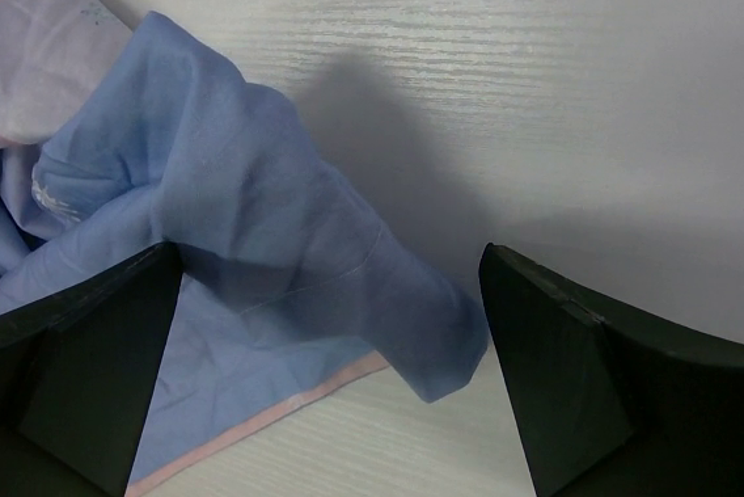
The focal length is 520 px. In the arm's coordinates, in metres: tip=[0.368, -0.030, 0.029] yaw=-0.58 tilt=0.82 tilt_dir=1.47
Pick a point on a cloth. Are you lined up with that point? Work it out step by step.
Cloth: pixel (184, 154)
Where the gripper would land if it went straight down: (327, 253)
Gap right in the image ≈ -0.022 m
Gap up in the image ≈ 0.031 m
Image right, in the arm's axes = (cos(yaw), sin(yaw)) = (cos(-0.58), sin(-0.58)) = (0.836, -0.548)
Image up, in the arm's axes = (-sin(yaw), cos(yaw)) = (0.548, 0.836)
Move = gap right × image right + gap up × image up = -0.022 × (0.836, -0.548) + 0.031 × (0.548, 0.836) = (-0.001, 0.038) m
Target = tip + move = (0.368, -0.030) + (-0.001, 0.038) = (0.367, 0.008) m
Length of the move = √((-0.001)² + 0.038²) = 0.038 m
Lined up (within 0.02 m)? 0.038 ≥ 0.02, so no
